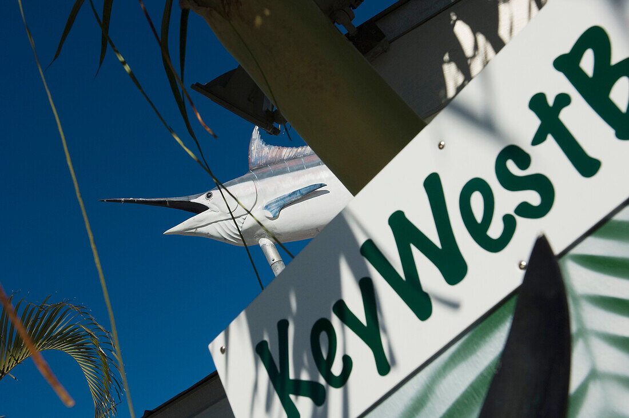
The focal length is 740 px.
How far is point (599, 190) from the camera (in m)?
1.979
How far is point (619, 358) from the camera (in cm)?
194.9
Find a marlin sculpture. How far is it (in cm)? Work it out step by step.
Position in the image: (265, 196)
Opposite edges: (103, 200), (341, 184)
Size in pixels = sqrt((341 - 103)^2 + (200 - 184)^2) = 239 px
Real size: about 154.1 cm
Distance = focal length * real size / size in pixels = 740 * 154.1 / 239 = 477.1 cm
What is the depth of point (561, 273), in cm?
198.7
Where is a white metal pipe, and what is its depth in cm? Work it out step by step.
Position in the image: (271, 255)
Opposite edges: (263, 238), (280, 272)
Size in pixels = sqrt((280 - 263)^2 + (272 - 238)^2) = 38 px
Real size: about 23.4 cm
Distance = focal length * real size / size in pixels = 740 * 23.4 / 38 = 455.7 cm
